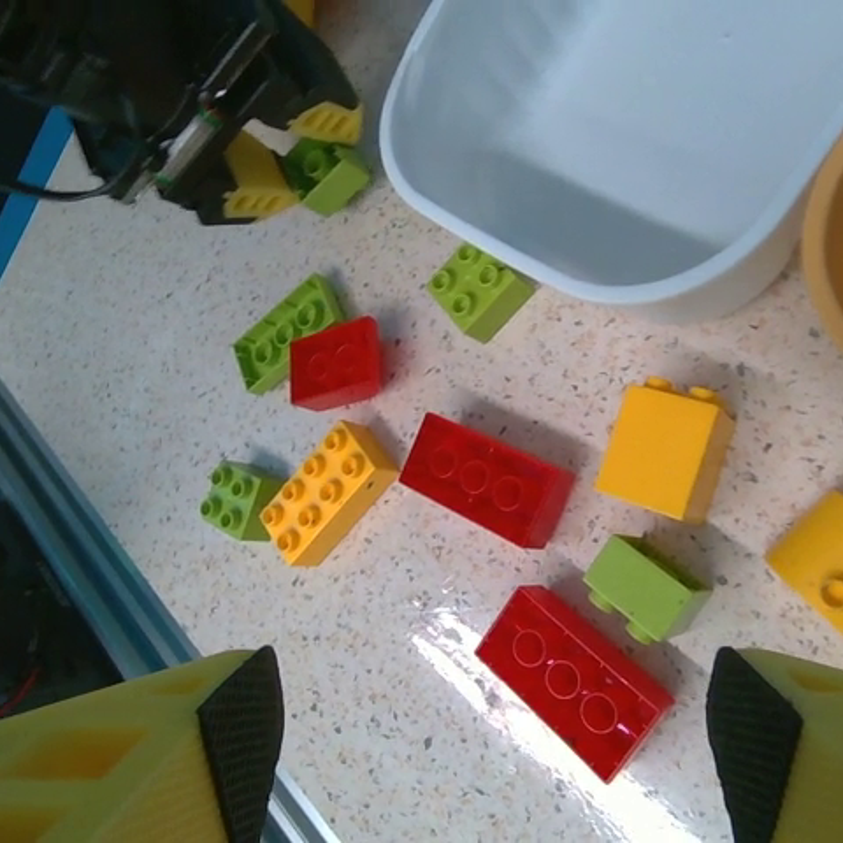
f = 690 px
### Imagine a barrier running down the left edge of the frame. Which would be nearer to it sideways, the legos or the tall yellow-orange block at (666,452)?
The legos.

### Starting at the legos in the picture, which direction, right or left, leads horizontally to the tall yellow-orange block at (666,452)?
Right.

